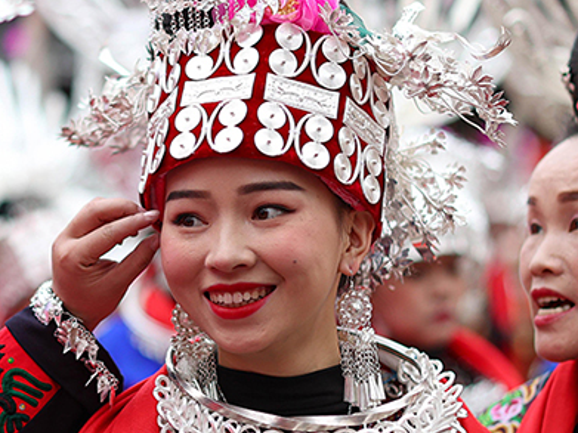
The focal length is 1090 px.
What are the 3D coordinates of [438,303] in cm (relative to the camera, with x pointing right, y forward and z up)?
(59, 444, -35)

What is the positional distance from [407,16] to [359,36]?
12 cm

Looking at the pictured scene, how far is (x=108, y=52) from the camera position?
236 centimetres

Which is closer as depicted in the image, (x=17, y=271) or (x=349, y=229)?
(x=349, y=229)

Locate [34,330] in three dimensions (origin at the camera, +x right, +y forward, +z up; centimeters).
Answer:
(-52, 218, -23)

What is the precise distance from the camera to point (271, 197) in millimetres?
2015

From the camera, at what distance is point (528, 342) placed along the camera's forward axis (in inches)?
328

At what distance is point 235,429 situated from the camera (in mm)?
2050

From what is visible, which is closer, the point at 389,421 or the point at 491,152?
the point at 389,421

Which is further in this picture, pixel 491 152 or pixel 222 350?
pixel 491 152

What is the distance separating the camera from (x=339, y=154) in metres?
2.07

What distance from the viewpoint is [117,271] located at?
85.3 inches

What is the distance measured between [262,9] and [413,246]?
62 cm

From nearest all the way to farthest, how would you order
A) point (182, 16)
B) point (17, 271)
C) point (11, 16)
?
1. point (11, 16)
2. point (182, 16)
3. point (17, 271)

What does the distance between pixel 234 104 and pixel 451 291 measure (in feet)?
8.63

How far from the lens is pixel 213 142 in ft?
6.51

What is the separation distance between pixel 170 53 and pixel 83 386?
0.68 meters

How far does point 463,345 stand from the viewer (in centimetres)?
495

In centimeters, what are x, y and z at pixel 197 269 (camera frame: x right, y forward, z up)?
(-17, 202, -10)

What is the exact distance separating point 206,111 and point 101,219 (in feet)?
1.08

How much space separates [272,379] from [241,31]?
0.67 m

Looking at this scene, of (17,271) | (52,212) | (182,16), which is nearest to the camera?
(182,16)

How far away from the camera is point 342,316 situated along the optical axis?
2303 mm
